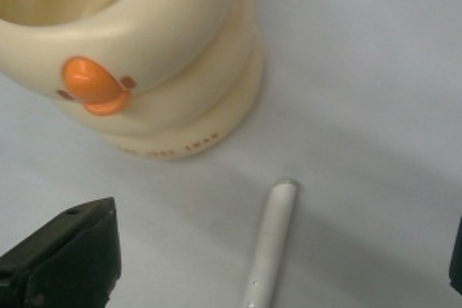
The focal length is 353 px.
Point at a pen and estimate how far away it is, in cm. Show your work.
Pixel: (260, 291)
Endpoints: (249, 280), (275, 287)
Size in pixels = sqrt((275 - 249)^2 + (287 - 280)^2) = 27 px
Real size ≈ 1.3 cm
Depth = focal length * real size / size in pixels = 353 * 1.3 / 27 = 17.0 cm
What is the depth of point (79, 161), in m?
0.208
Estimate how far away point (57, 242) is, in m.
0.067
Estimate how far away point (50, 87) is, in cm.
11.5
